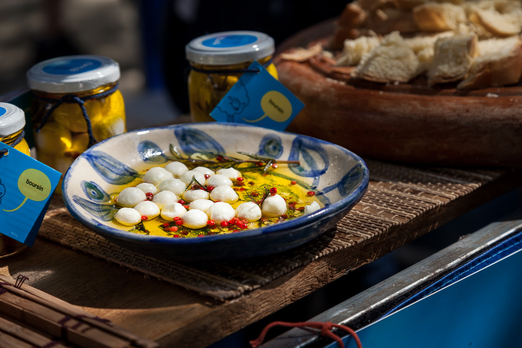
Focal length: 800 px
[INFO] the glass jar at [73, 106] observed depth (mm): 631
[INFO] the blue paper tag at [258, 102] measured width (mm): 55
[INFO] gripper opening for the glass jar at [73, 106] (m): 0.085
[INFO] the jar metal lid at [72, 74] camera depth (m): 0.624
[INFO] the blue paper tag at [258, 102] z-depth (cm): 70.4
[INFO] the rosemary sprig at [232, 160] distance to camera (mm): 664
